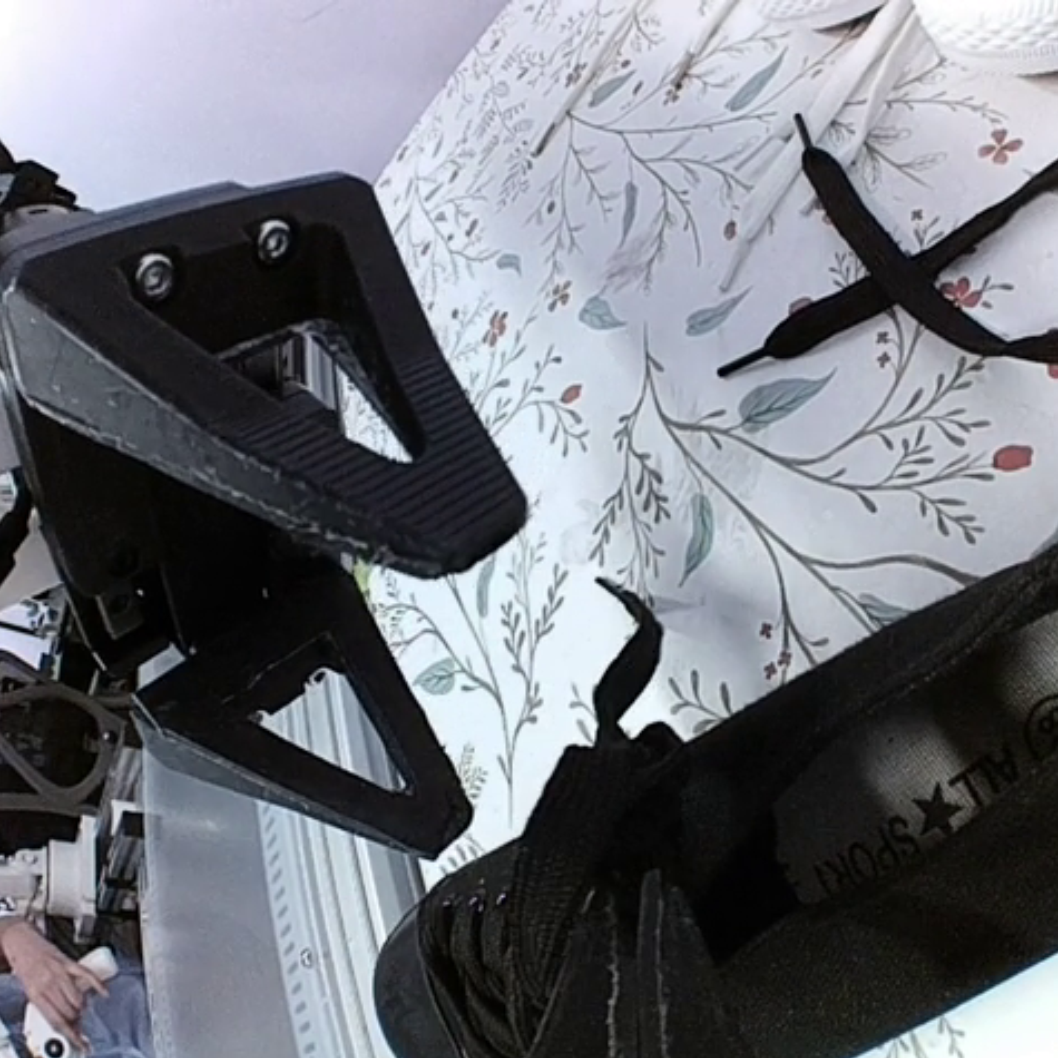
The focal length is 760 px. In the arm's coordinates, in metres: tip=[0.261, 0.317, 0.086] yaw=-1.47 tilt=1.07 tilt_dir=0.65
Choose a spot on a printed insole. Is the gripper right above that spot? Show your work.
Printed insole: pixel (900, 785)
Going straight down, the gripper lands at: (859, 881)
Offset right in the picture ~ 0.012 m
Offset up in the picture ~ 0.018 m
Picture right, in the arm's axes = (cos(yaw), sin(yaw)) = (cos(-1.47), sin(-1.47)) = (0.101, -0.995)
Picture up, in the arm's axes = (-sin(yaw), cos(yaw)) = (0.995, 0.101)
Move = offset right * picture right + offset up * picture up = 0.012 * (0.101, -0.995) + 0.018 * (0.995, 0.101) = (0.019, -0.010) m
Target = tip + move = (0.261, 0.317) + (0.019, -0.010) = (0.280, 0.307) m
Distance to move = sqrt(0.019**2 + (-0.010)**2) = 0.021 m
Lined up (within 0.02 m)? 0.021 >= 0.02, so no
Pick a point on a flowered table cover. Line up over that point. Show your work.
Flowered table cover: pixel (796, 502)
Going straight down, the gripper lands at: (859, 881)
Offset right in the picture ~ -0.017 m
Offset up in the picture ~ 0.094 m
Picture right, in the arm's axes = (cos(yaw), sin(yaw)) = (cos(-1.47), sin(-1.47)) = (0.101, -0.995)
Picture up, in the arm's axes = (-sin(yaw), cos(yaw)) = (0.995, 0.101)
Move = offset right * picture right + offset up * picture up = -0.017 * (0.101, -0.995) + 0.094 * (0.995, 0.101) = (0.092, 0.026) m
Target = tip + move = (0.261, 0.317) + (0.092, 0.026) = (0.353, 0.343) m
Distance to move = sqrt(0.092**2 + 0.026**2) = 0.096 m
Lined up before moving (within 0.02 m)? 0.096 >= 0.02, so no
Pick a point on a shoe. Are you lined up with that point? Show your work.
Shoe: pixel (1054, 711)
Going straight down, the gripper lands at: (859, 881)
Offset right in the picture ~ 0.044 m
Offset up in the picture ~ 0.027 m
Picture right, in the arm's axes = (cos(yaw), sin(yaw)) = (cos(-1.47), sin(-1.47)) = (0.101, -0.995)
Picture up, in the arm's axes = (-sin(yaw), cos(yaw)) = (0.995, 0.101)
Move = offset right * picture right + offset up * picture up = 0.044 * (0.101, -0.995) + 0.027 * (0.995, 0.101) = (0.031, -0.041) m
Target = tip + move = (0.261, 0.317) + (0.031, -0.041) = (0.292, 0.276) m
Distance to move = sqrt(0.031**2 + (-0.041)**2) = 0.051 m
Lined up (within 0.02 m)? 0.051 >= 0.02, so no
